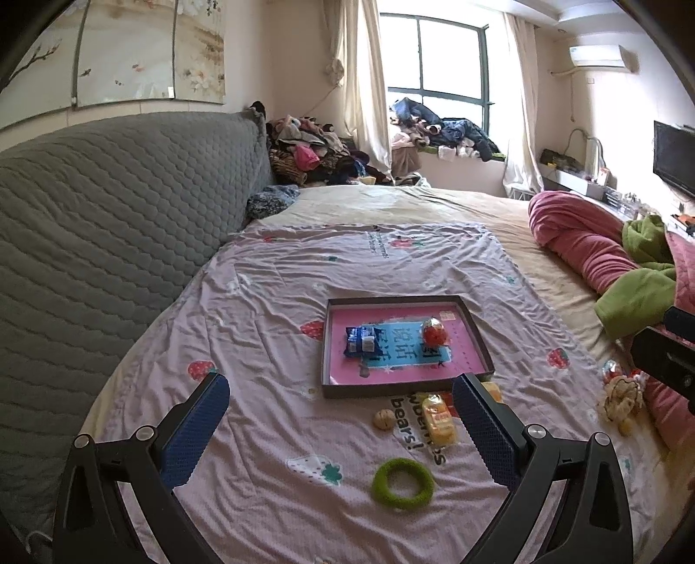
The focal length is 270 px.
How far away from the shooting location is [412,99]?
2.564 metres

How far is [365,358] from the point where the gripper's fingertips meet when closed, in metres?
0.370

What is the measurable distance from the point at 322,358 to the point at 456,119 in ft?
10.820

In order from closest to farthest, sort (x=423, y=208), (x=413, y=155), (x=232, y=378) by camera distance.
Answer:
(x=232, y=378) < (x=423, y=208) < (x=413, y=155)

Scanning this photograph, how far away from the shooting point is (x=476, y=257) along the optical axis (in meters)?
0.766

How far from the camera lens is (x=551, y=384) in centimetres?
37.8

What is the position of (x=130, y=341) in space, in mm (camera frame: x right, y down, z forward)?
(-527, 109, 506)

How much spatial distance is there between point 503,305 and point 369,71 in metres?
2.500

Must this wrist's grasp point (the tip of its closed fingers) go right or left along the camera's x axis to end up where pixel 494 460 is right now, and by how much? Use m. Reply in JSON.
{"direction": "right", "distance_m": 0.051}

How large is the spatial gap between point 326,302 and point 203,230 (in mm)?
602

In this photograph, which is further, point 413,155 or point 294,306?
point 413,155

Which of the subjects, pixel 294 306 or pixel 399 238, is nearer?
pixel 294 306

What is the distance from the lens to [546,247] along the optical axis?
0.840m

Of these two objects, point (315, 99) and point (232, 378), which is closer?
point (232, 378)

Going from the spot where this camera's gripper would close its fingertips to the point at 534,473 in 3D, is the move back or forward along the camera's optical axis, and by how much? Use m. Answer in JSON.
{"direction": "back", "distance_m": 0.085}

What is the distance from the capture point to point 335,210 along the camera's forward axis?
1.226 meters

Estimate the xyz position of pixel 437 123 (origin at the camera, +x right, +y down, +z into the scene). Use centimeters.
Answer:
(106.1, -196.5, 243.0)

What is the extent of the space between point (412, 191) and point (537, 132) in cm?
226.9

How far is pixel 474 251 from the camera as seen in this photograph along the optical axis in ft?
2.613

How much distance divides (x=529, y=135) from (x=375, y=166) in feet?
5.789

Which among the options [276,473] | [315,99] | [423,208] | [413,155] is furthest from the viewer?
[413,155]

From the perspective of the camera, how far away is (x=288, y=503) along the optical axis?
0.882ft

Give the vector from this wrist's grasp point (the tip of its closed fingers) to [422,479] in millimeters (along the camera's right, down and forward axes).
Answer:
(103, 202, 150)

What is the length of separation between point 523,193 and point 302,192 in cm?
225.1

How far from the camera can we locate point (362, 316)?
1.914ft

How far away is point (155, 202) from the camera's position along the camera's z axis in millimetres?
625

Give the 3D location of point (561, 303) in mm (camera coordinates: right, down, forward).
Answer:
(624, 17, 580)
